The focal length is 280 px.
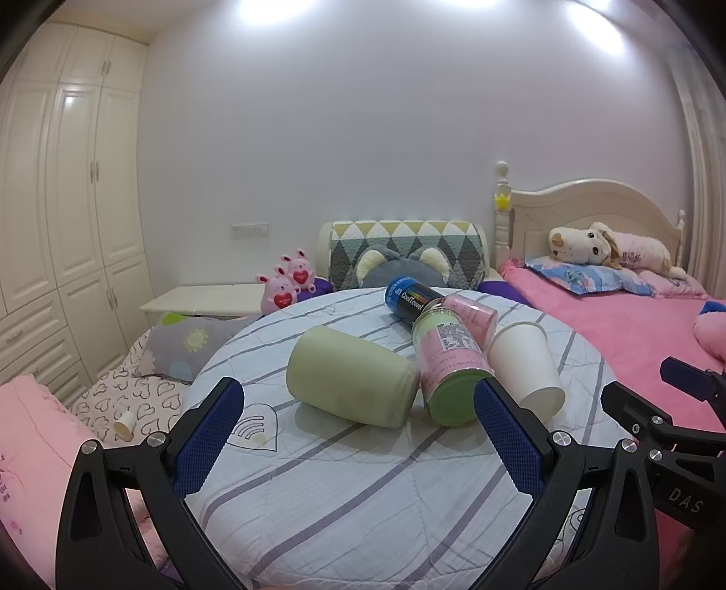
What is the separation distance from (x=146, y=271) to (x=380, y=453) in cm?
208.0

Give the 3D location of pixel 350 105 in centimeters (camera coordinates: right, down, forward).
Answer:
(-3.0, -90.8, 109.5)

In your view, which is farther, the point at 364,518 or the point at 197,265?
the point at 197,265

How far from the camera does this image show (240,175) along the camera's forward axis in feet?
4.229

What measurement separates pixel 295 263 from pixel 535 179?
1.200m

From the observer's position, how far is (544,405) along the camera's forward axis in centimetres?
18.8

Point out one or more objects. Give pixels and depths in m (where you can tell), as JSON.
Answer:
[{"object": "low side table", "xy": [203, 299], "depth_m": 1.320}, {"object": "white wardrobe", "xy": [58, 218]}, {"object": "small pink cup", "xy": [469, 313], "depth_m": 0.329}, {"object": "pale green cup", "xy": [351, 382], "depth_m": 0.215}, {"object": "blue can", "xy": [410, 295], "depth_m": 0.396}]

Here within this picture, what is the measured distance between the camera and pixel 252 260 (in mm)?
1458

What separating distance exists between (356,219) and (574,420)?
1.234m

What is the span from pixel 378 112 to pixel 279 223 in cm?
74.2

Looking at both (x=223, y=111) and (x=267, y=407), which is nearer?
(x=267, y=407)

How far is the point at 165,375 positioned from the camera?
938mm

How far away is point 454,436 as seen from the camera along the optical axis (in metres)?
0.209

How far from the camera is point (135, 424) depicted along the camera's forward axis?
2.182ft

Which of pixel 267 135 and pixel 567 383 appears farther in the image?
pixel 267 135

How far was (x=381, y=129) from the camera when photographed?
44.20 inches

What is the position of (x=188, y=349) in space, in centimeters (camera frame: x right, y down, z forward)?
(-67.3, 20.4, 96.2)

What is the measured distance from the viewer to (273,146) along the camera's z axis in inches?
47.73
